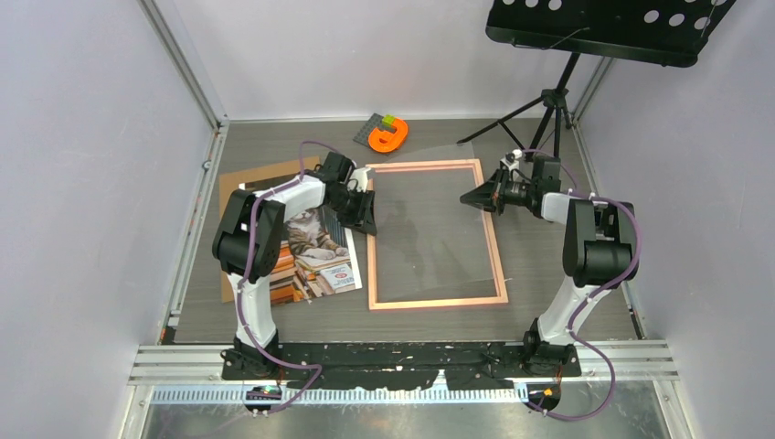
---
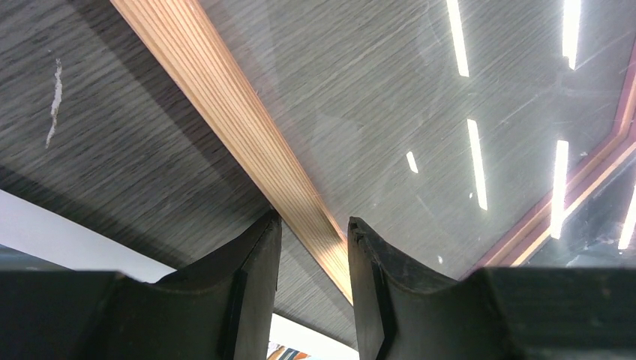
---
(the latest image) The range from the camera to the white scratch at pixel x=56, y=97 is nine centimetres.
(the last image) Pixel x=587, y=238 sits forty-two centimetres from the camera.
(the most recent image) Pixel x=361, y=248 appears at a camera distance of ten centimetres.
